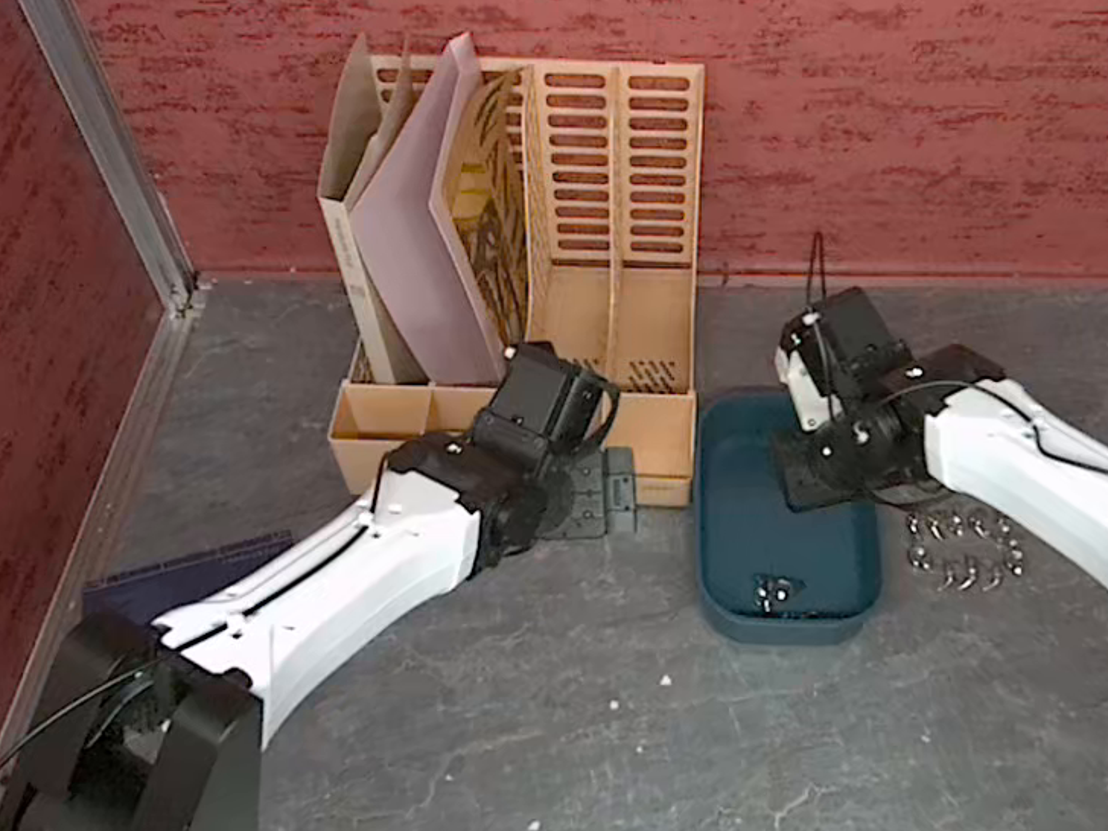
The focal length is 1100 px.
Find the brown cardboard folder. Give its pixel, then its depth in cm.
(362, 113), 98.5 cm
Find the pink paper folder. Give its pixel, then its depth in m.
(437, 305), 1.024 m
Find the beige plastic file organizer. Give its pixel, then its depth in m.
(573, 194), 1.174 m
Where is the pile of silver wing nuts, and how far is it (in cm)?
(770, 592), 97.8 cm
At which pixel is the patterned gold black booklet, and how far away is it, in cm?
(489, 204), 102.2 cm
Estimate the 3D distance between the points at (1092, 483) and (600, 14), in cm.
64.6
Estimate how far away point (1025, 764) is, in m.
0.894
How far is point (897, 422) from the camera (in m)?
0.691
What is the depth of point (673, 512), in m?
1.041
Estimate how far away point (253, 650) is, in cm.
48.6
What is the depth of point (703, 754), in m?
0.899
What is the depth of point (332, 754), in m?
0.897
